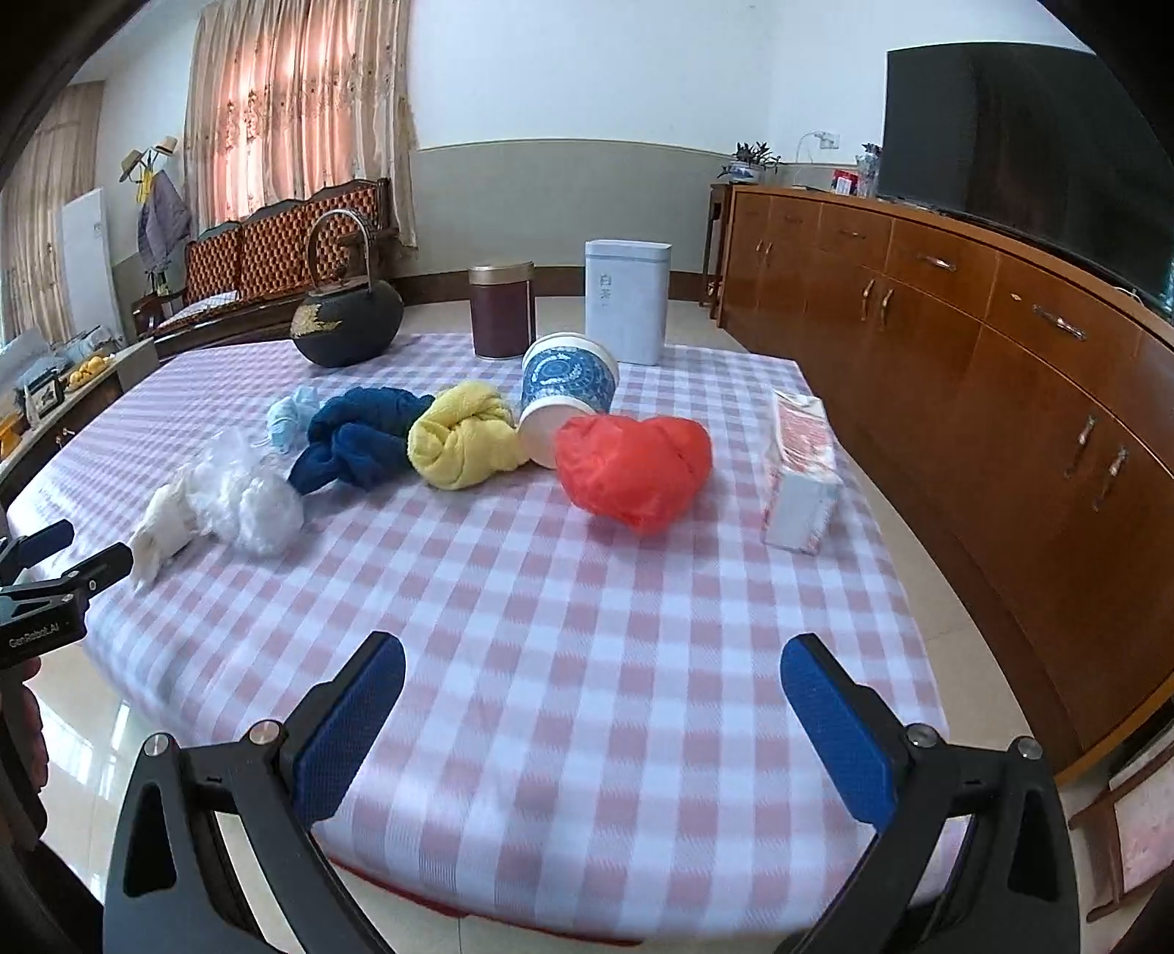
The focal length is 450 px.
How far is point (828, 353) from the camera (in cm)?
124.4
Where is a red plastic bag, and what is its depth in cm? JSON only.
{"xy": [633, 472], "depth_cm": 21.5}
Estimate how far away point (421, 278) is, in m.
2.306
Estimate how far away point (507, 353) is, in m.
0.457
